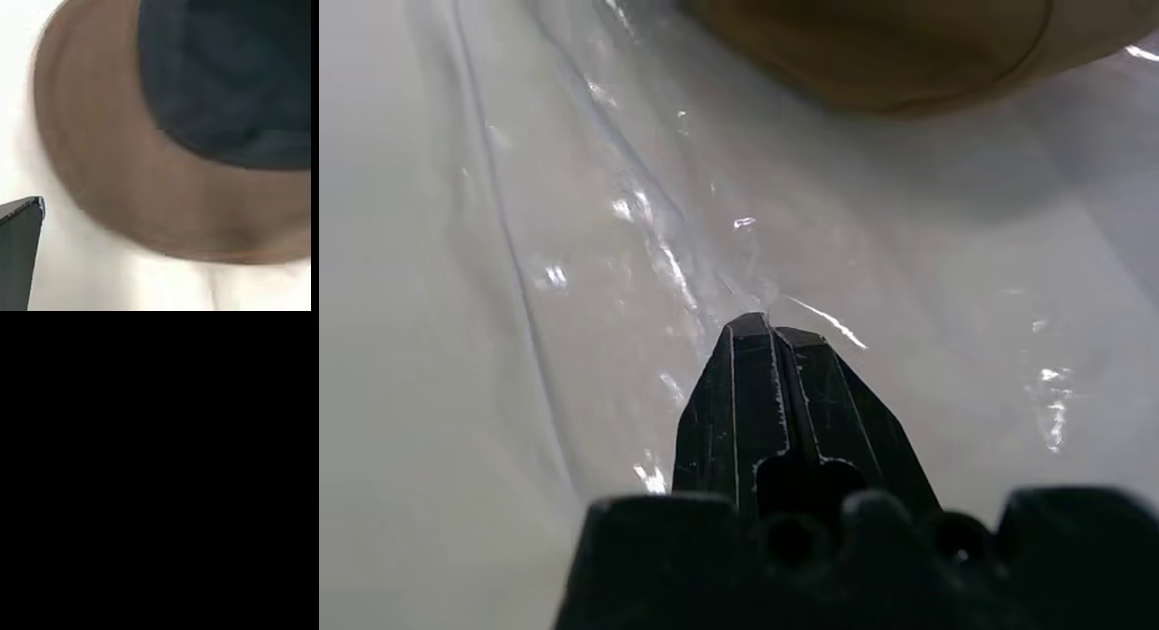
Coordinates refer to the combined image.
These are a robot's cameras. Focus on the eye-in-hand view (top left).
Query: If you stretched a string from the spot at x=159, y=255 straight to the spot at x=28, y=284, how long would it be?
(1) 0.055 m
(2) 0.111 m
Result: 2
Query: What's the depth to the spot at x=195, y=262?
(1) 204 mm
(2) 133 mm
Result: 1
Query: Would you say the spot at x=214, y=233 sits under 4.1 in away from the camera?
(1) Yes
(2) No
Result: 2
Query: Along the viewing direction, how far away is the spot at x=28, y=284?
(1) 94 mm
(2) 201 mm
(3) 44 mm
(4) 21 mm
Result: 1
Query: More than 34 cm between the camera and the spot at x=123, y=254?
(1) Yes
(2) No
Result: 2
